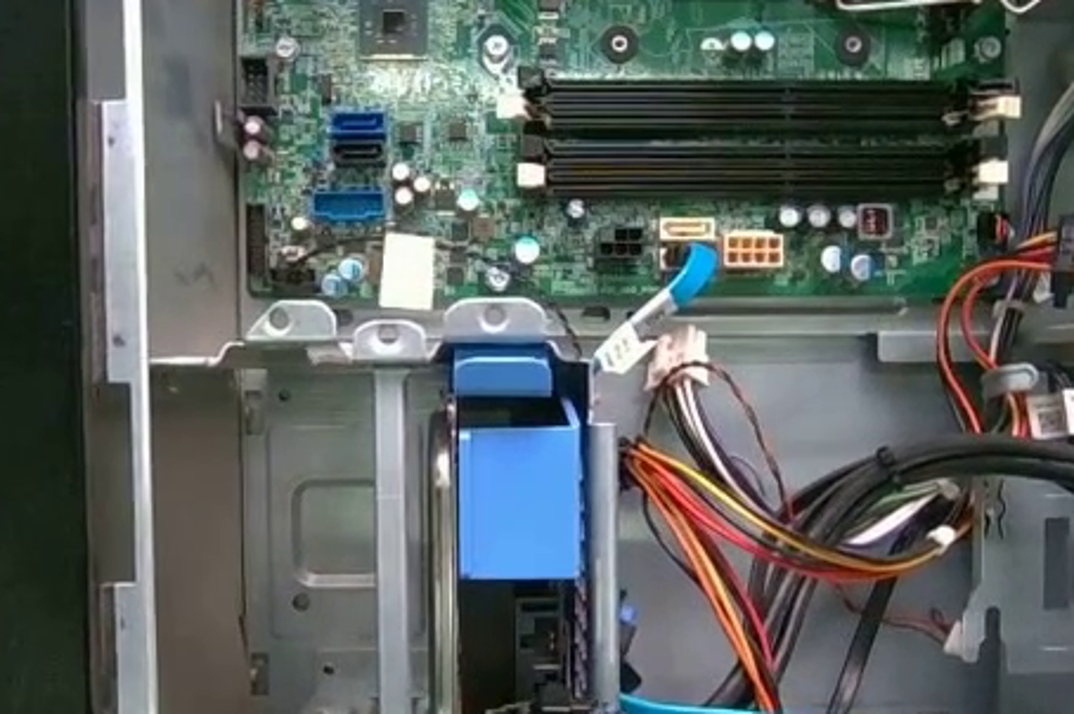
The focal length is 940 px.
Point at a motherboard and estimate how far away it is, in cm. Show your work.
Location: (547, 50)
Opposite edges: (240, 63), (1004, 63)
Apparent size = 1004 - 240 = 764 px
Real size: about 24.4 cm
Distance from the camera = focal length * real size / apparent size = 940 * 24.4 / 764 = 30.0 cm
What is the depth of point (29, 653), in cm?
14.3
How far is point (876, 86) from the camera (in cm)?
29.4
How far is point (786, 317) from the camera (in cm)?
31.0
